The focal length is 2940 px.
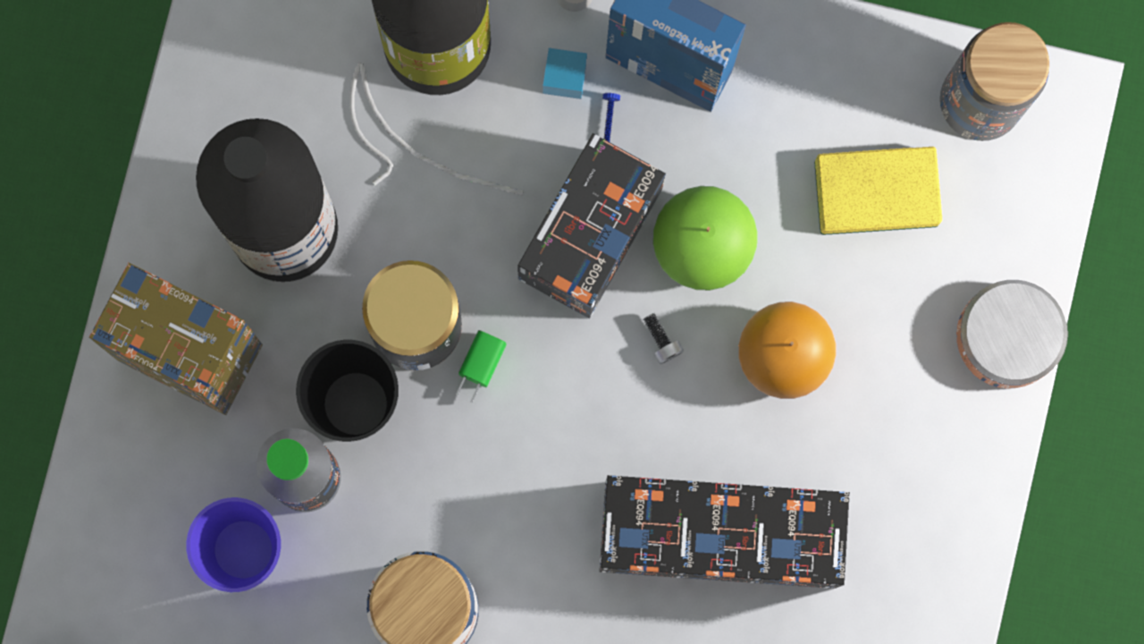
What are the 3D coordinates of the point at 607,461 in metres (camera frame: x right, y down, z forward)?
(0.028, 0.111, 2.355)

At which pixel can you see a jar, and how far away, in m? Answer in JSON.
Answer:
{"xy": [995, 81], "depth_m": 2.247}

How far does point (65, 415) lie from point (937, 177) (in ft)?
2.383

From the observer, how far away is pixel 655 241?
232.9cm

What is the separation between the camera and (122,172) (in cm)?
311.1

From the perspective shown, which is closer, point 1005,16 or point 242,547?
point 242,547

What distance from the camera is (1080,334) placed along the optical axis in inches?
121.97

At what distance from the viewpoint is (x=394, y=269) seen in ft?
7.422

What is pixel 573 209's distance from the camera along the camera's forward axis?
90.71 inches

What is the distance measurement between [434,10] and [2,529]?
1.132 m

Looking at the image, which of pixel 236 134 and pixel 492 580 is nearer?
pixel 236 134

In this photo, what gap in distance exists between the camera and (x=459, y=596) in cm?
218.8

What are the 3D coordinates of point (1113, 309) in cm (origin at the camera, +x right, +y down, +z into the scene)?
(57.2, -1.3, 310.2)

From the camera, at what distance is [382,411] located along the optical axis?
7.725ft

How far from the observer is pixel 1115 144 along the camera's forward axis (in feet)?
10.252

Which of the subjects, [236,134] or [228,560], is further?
[228,560]

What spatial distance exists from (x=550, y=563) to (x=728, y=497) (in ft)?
0.537

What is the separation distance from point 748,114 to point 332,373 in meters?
0.400
